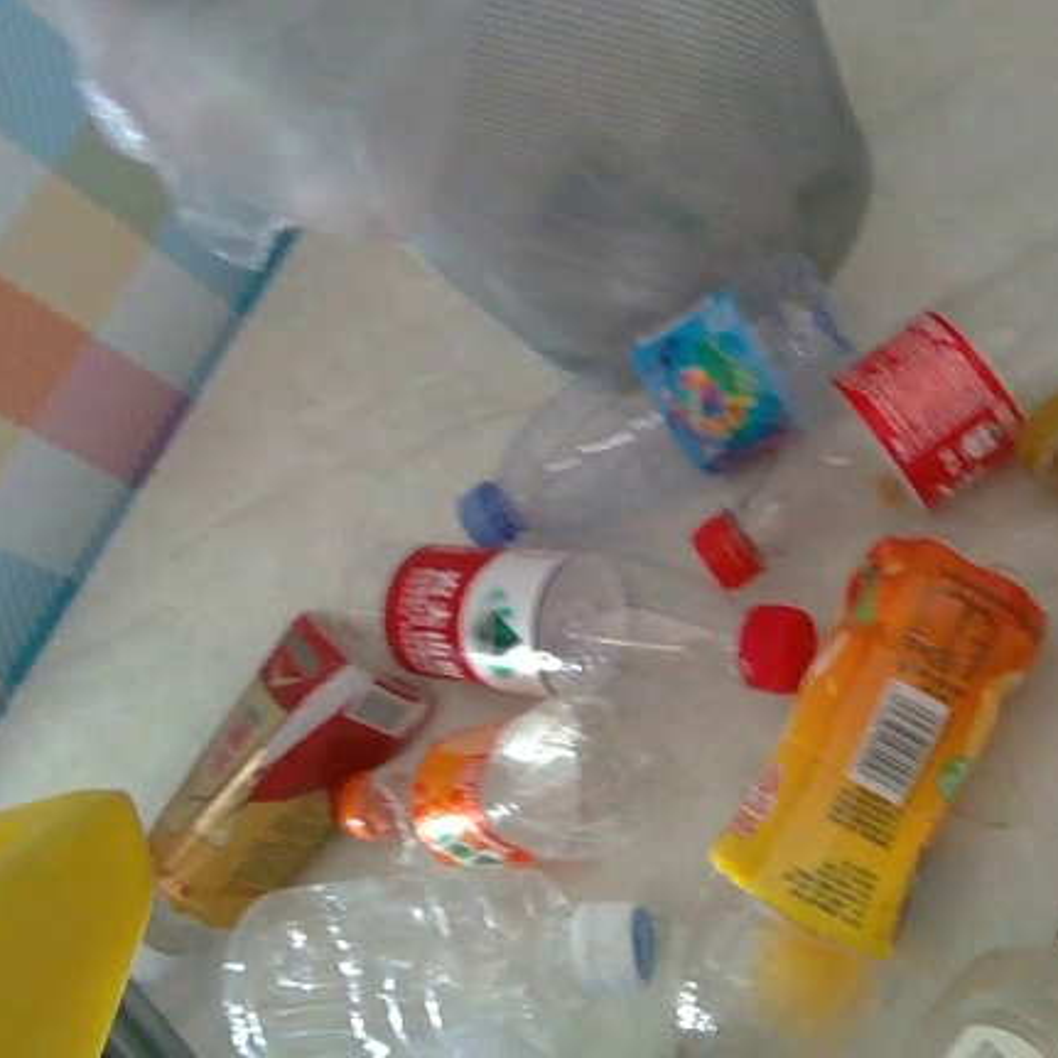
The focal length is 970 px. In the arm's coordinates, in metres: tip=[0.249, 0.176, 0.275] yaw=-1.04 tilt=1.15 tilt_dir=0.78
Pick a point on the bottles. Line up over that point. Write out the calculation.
Bottles: pixel (894, 737)
Going straight down, the gripper lands at: (1034, 1031)
Gap right in the picture: about -0.021 m
Gap up in the picture: about 0.079 m
Picture right, in the arm's axes = (cos(yaw), sin(yaw)) = (cos(-1.04), sin(-1.04)) = (0.506, -0.862)
Picture up, in the arm's axes = (-sin(yaw), cos(yaw)) = (0.862, 0.506)
Move = gap right * picture right + gap up * picture up = -0.021 * (0.506, -0.862) + 0.079 * (0.862, 0.506) = (0.057, 0.058) m
New position = tip + move = (0.249, 0.176) + (0.057, 0.058) = (0.306, 0.234) m
Length of the move = sqrt(0.057^2 + 0.058^2) = 0.081 m
Lined up before the move (within 0.02 m)? 0.081 >= 0.02, so no
